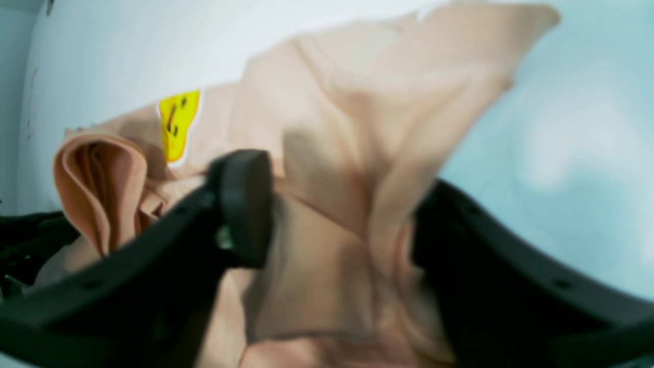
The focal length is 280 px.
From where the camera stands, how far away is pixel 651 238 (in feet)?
0.247

